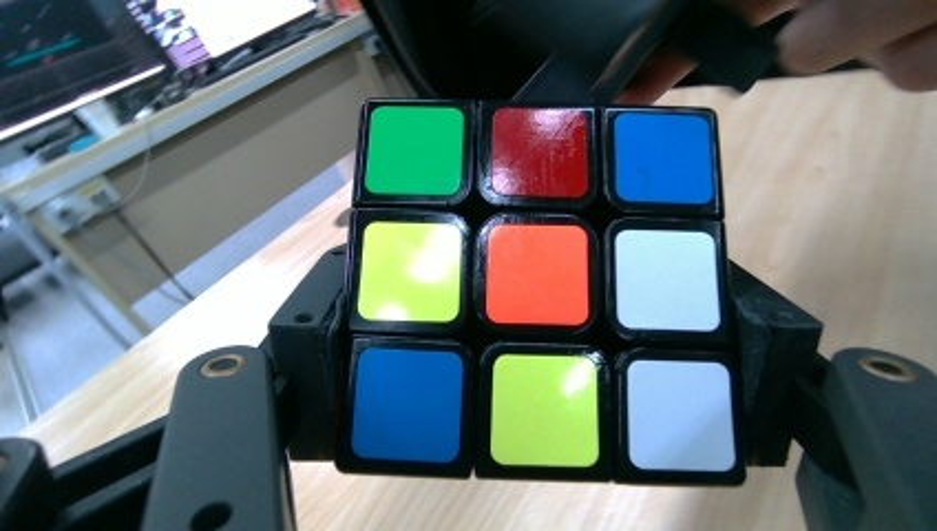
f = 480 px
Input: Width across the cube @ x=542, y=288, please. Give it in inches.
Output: 2.4 in.
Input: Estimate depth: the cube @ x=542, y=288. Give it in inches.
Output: 3.0 in.
